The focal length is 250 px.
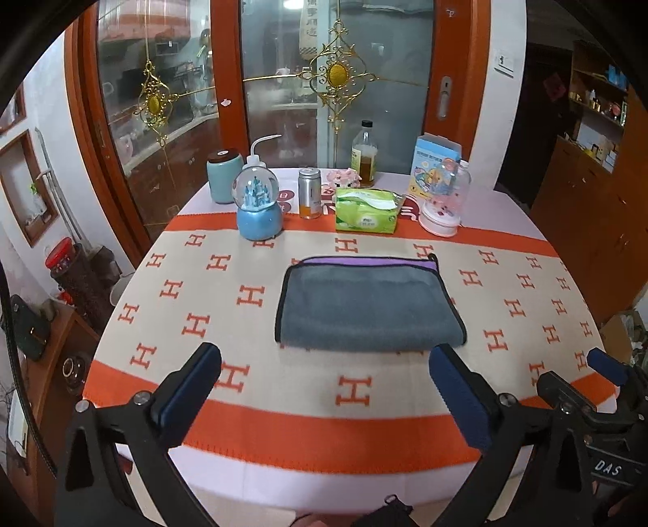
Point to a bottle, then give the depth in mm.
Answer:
(364, 156), 635 mm

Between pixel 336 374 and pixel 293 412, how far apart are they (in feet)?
0.267

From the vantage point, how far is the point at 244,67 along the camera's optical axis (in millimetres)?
566

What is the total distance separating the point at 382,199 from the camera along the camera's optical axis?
0.530m

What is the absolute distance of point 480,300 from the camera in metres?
0.420

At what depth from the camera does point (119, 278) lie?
1237mm

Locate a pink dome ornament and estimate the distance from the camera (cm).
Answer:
[444,199], 50.8 cm

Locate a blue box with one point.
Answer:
(435, 160)

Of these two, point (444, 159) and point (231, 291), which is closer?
point (231, 291)

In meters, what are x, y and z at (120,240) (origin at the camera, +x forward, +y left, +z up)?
(1.049, 1.139, 0.193)

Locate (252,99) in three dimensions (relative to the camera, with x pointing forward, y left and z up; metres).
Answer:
(0.659, 0.235, 0.588)

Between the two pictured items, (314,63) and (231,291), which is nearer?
(231,291)

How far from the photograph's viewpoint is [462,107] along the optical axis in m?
0.600

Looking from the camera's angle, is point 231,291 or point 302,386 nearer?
point 302,386

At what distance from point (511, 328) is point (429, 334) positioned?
7.86 inches

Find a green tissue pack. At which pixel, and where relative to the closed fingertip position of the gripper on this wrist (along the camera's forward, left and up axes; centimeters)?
(367, 210), offset (38.1, -9.6, 17.1)

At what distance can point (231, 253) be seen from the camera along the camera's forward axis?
503mm

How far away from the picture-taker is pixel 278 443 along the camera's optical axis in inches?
10.30

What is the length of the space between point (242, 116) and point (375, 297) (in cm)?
72.1

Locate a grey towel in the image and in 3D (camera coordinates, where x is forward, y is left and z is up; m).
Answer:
(367, 305), at (0.398, -0.073, -0.050)

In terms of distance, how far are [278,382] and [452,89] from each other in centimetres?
93.5

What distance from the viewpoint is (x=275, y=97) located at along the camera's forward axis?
2.160 feet

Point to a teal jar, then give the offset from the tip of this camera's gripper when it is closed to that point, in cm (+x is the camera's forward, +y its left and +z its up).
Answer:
(220, 176), offset (45.0, 26.7, 29.3)
